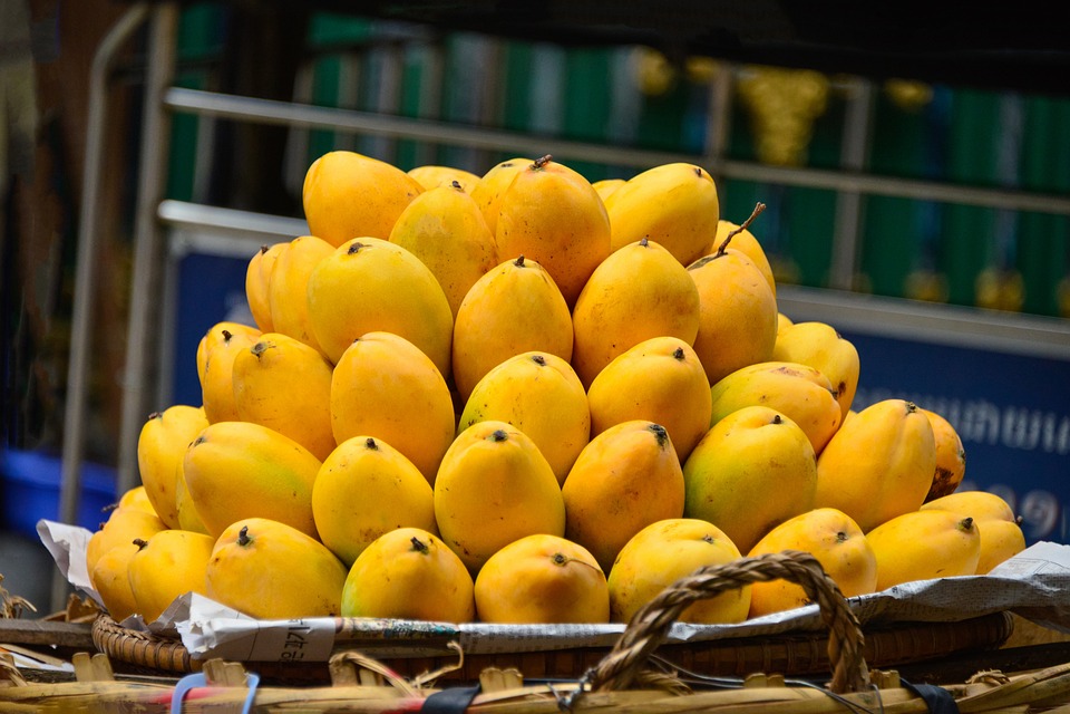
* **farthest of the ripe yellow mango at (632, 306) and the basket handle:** ripe yellow mango
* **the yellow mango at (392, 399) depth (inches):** 44
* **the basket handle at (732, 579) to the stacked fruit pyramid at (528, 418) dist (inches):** 8
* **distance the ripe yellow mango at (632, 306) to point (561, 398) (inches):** 4
